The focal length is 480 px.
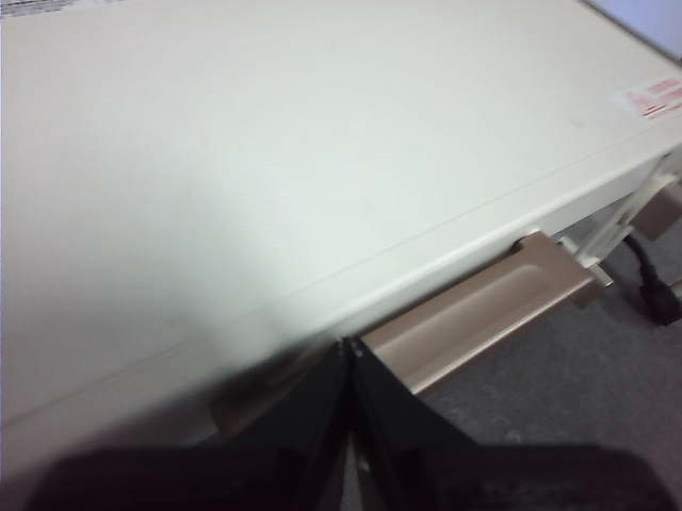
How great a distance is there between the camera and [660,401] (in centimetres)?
37.5

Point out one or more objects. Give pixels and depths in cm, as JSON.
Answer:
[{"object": "bar handle", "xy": [474, 312], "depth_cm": 17.1}]

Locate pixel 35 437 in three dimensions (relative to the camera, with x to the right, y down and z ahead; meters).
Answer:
(-0.077, 0.044, 0.119)

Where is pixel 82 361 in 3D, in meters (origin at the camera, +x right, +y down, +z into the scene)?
(-0.072, 0.029, 0.132)

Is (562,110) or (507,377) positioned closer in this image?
(562,110)

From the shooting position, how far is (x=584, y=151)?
21.0 centimetres

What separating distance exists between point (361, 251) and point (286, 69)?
0.109 meters

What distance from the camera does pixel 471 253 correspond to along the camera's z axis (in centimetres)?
17.4

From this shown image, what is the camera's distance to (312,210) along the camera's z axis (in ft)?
0.569

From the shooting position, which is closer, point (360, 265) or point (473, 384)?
point (360, 265)

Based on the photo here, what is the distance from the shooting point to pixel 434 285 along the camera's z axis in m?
0.174

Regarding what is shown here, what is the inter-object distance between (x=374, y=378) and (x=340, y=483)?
0.088 ft

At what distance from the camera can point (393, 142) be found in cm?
20.1

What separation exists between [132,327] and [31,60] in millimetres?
150

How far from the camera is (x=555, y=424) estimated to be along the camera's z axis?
35.3 centimetres

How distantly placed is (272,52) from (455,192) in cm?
11.5

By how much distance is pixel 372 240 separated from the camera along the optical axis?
0.168 metres

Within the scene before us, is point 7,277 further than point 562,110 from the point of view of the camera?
No
